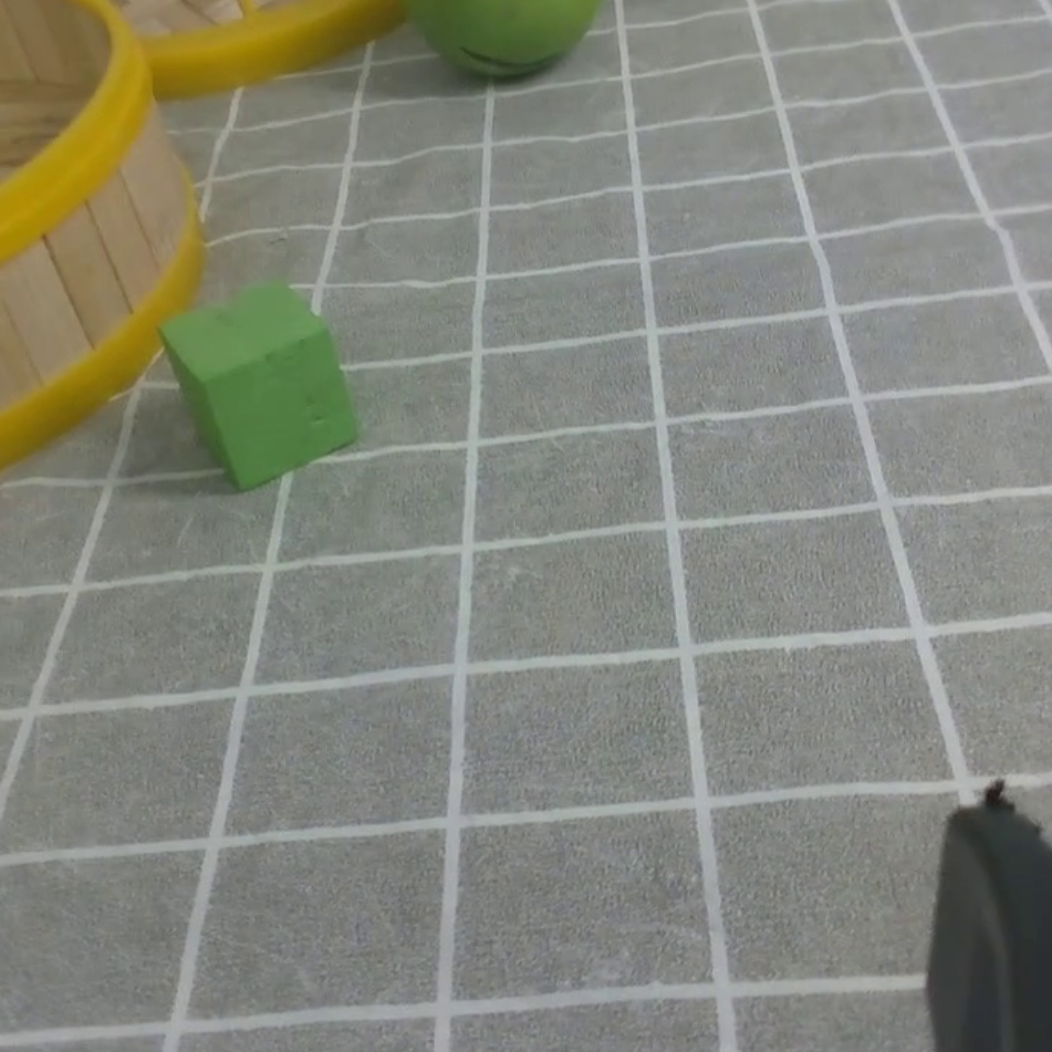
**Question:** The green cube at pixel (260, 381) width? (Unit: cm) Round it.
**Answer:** 4

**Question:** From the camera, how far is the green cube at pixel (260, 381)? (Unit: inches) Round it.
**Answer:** 13

